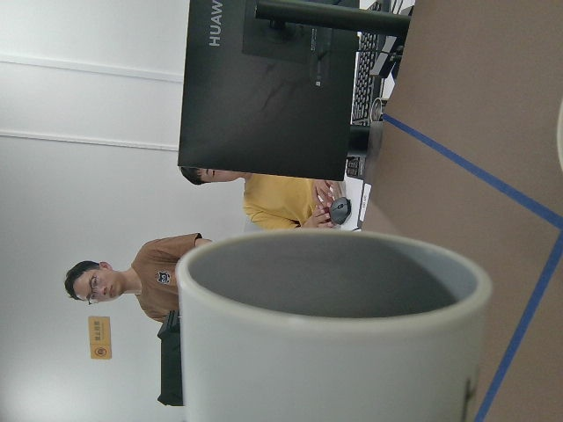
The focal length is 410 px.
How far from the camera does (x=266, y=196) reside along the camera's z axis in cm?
163.6

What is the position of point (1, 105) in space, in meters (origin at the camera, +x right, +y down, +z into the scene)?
(-1.628, -0.606, 2.344)

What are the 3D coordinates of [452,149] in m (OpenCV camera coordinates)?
(0.207, -0.074, 0.495)

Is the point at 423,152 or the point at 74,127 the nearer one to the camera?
the point at 423,152

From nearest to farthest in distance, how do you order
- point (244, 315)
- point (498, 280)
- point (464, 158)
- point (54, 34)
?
1. point (244, 315)
2. point (498, 280)
3. point (464, 158)
4. point (54, 34)

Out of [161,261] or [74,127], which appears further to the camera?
[74,127]

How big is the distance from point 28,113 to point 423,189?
2.543 metres

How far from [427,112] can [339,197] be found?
0.665m

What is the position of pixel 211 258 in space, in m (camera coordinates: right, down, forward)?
(-0.023, 0.016, 0.134)

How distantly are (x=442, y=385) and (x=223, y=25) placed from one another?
73.5cm

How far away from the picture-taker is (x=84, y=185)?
101.57 inches

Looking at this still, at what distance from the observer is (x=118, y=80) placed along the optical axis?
238.7cm

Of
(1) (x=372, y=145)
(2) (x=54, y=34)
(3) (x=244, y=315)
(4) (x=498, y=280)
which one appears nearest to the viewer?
(3) (x=244, y=315)

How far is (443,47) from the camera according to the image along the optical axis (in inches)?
20.82

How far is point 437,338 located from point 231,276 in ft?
0.237

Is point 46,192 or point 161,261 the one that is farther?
point 46,192

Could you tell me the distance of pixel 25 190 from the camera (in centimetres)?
253.3

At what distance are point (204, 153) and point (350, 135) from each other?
0.331m

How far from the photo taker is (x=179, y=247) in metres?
2.015

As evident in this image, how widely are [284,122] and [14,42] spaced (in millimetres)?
2239

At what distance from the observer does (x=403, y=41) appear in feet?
2.513

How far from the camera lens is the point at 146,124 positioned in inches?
98.60

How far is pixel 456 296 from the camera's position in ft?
0.452
